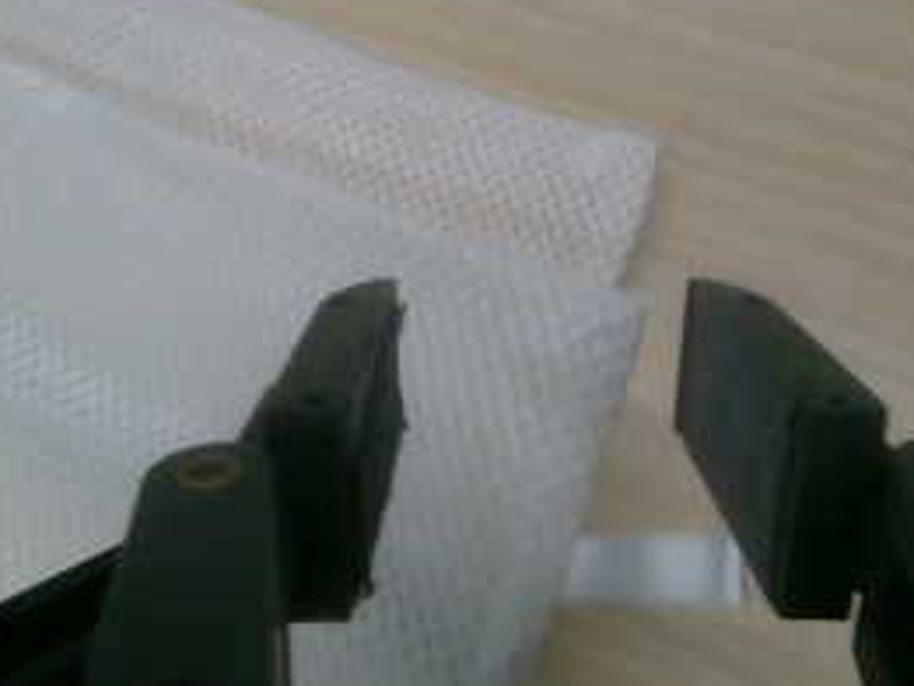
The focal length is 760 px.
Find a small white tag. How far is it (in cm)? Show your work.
Pixel: (649, 568)
Edge pixels: (656, 602), (657, 532)
Apparent span = sqrt((657 - 656)^2 + (602 - 532)^2) = 70 px
True span: about 1.5 cm
Depth = focal length * true span / apparent span = 760 * 1.5 / 70 = 16.3 cm
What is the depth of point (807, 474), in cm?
7.2
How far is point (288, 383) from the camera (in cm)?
7.8
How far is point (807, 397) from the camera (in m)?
0.073
